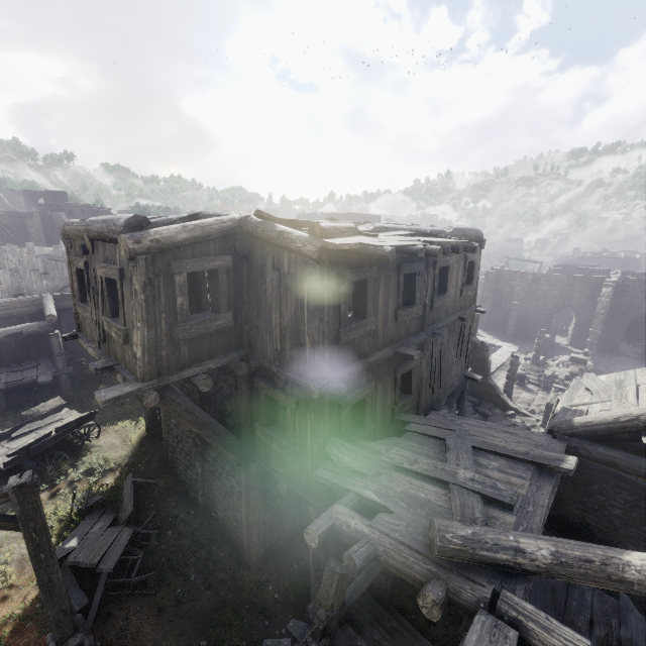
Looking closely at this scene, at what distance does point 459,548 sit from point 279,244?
18.3ft

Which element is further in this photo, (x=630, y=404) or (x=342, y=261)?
(x=630, y=404)

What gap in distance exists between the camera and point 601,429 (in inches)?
257

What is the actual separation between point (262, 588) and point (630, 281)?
36.0 meters

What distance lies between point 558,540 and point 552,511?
1047 cm

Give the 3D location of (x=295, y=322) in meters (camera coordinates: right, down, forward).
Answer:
(-0.55, -0.01, 6.43)

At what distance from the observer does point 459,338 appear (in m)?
12.0

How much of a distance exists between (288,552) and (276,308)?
24.8ft

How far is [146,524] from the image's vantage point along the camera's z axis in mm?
9375

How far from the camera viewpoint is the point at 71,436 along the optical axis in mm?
12602

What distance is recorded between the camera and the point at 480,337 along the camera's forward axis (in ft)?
107

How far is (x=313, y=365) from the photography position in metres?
6.29

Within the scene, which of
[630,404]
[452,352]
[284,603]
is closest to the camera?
[630,404]

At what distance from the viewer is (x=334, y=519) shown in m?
5.19

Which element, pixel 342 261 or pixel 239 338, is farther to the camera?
pixel 239 338

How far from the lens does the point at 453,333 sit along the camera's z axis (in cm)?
1155

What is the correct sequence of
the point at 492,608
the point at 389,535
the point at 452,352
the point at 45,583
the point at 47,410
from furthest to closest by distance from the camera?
the point at 47,410 → the point at 452,352 → the point at 45,583 → the point at 389,535 → the point at 492,608

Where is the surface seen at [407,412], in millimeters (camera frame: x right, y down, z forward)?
(2534, 2686, 9711)

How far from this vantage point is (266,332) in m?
7.09

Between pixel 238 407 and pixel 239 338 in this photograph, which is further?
pixel 238 407

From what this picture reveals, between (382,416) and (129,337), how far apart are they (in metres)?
6.15

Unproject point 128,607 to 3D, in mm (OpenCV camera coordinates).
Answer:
(-4660, 6814, 7746)

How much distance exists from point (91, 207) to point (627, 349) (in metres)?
81.5
